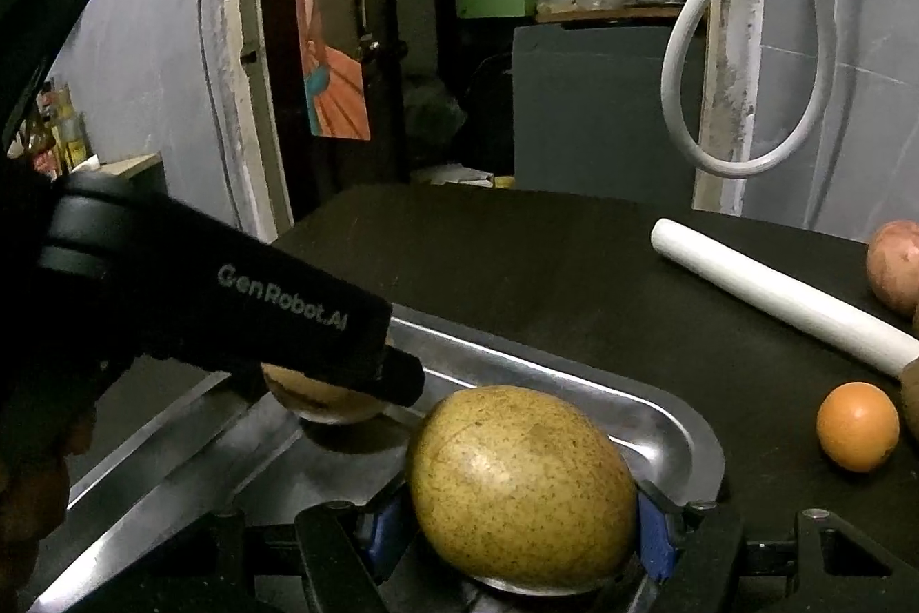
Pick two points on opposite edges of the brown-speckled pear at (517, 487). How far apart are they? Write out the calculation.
Real size ~ 5.6 cm
Endpoints: (407, 481), (636, 494)
Size in the image = sqrt((636 - 407)**2 + (494 - 481)**2) = 229 px
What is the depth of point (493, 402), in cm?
12.7
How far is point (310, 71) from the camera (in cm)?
136.4
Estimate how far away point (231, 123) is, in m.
0.699
